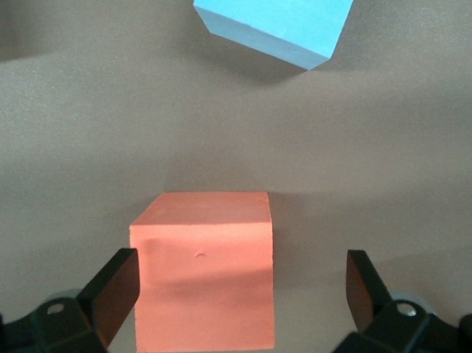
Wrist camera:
Operator: Do we move right or left to line up with the orange block @ 205,273? Tell me briefly.
Robot: I'd say left.
